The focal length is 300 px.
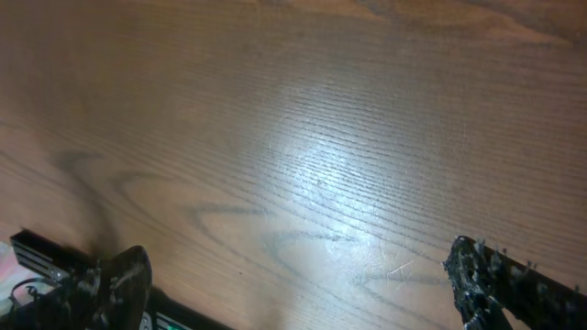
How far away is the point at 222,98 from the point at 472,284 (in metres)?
0.233

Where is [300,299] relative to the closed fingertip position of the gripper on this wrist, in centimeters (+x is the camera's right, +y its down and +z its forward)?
(1.1, 11.2, 22.6)

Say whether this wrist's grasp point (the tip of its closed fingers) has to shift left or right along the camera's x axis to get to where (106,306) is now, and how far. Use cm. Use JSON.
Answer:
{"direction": "left", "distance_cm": 4.7}

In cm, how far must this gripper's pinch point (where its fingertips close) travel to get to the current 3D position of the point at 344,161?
16.2

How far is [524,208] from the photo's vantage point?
209 millimetres

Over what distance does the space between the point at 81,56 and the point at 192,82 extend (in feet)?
0.457

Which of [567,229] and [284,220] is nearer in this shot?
[567,229]

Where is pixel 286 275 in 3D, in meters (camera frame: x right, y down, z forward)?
(-0.004, 0.119, 0.316)

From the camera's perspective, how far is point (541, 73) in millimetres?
179

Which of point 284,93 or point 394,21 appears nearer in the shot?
point 394,21

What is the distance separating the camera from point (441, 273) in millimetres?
251

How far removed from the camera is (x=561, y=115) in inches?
7.19

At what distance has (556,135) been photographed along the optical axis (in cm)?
18.7

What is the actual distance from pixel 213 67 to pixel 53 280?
0.448m

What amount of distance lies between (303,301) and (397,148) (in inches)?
7.80

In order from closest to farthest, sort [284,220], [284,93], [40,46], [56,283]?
[284,93] < [284,220] < [40,46] < [56,283]

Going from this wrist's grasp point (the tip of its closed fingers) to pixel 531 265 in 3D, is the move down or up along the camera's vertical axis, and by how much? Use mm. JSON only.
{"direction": "down", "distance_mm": 42}

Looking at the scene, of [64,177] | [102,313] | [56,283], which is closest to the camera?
[102,313]

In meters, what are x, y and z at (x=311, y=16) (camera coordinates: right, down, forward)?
(0.015, -0.106, 0.214)

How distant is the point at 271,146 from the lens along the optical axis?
10.43 inches

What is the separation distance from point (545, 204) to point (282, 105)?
0.665ft

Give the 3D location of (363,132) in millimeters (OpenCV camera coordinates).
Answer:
(57, -24, 231)

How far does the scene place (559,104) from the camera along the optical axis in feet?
0.595

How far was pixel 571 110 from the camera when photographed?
0.180m

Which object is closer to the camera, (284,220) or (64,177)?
(284,220)

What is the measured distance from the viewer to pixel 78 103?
13.19 inches

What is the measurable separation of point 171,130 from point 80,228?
10.34 inches
